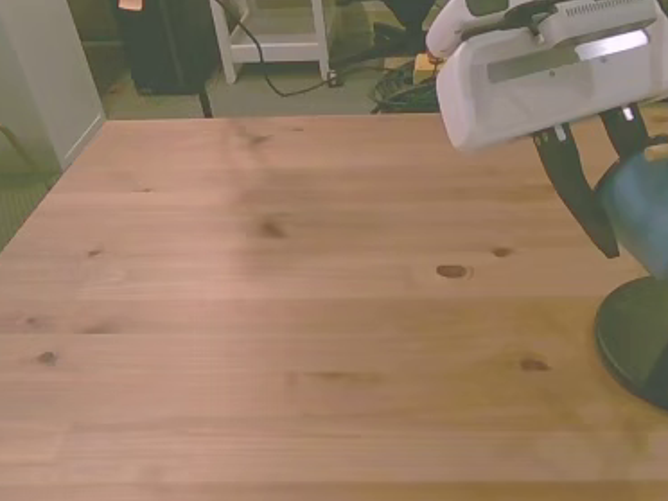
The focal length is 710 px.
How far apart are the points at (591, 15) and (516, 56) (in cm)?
7.2
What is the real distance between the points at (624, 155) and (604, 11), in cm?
10.9
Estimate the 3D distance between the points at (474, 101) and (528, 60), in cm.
5.6
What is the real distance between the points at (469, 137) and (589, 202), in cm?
9.6
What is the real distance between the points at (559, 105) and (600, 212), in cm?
8.1
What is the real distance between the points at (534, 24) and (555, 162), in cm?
10.1
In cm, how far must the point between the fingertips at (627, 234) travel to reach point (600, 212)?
3.1
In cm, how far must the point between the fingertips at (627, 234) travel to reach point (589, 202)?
4.1
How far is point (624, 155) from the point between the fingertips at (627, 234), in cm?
5.8
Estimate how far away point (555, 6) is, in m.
0.503
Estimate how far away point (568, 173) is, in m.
0.494
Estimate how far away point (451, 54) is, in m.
0.480
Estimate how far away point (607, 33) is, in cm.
52.8
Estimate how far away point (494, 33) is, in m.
0.488
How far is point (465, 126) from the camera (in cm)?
47.7
